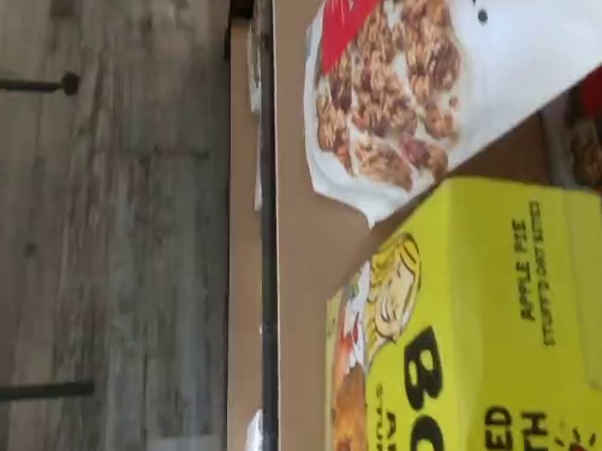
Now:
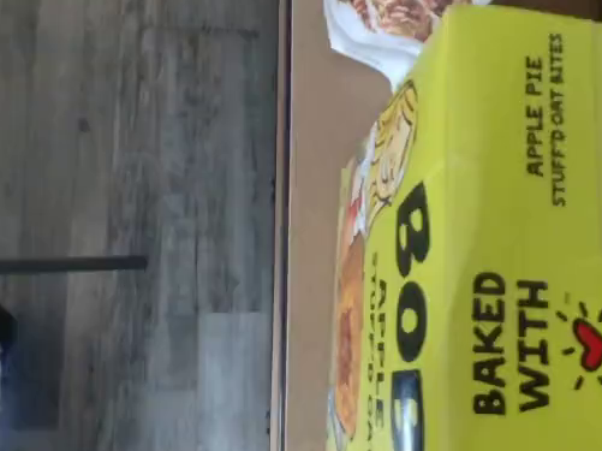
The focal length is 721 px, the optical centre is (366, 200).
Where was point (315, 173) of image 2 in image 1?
[302, 305]
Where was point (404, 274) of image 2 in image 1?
[416, 408]
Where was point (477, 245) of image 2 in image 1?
[485, 383]
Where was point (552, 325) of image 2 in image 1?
[552, 450]
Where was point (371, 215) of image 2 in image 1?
[372, 350]
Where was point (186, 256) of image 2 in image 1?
[135, 380]
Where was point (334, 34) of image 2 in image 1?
[317, 178]
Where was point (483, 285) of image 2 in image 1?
[493, 418]
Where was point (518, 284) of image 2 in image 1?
[522, 415]
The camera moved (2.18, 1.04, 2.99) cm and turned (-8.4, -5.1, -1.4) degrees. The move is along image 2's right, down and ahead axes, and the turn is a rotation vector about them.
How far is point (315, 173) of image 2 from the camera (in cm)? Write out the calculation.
Match in image 1: (302, 305)
Lens distortion: small
Corrected for the turn = (302, 305) rotated by (8.4, 5.1, 1.4) degrees = (366, 198)
Disparity in x = 366 - 315 = 51 px
Pixels from centre = 366 - 366 = 0 px
Depth = (focal length · move right - pixels from centre · move ahead) / disparity = (721 · 2.18 - 0 · 2.99) / 51 = (1571.78 - 0) / 51 = 1571.78 / 51 = 30.8 cm
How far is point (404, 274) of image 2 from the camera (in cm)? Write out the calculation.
Match in image 1: (416, 408)
Lens distortion: small
Corrected for the turn = (416, 408) rotated by (8.4, 5.1, 1.4) degrees = (475, 301)
Disparity in x = 475 - 404 = 71 px
Pixels from centre = 475 - 366 = 109 px
Depth = (focal length · move right - pixels from centre · move ahead) / disparity = (721 · 2.18 - 109 · 2.99) / 71 = (1571.78 - 325.91) / 71 = 1245.87 / 71 = 17.5 cm
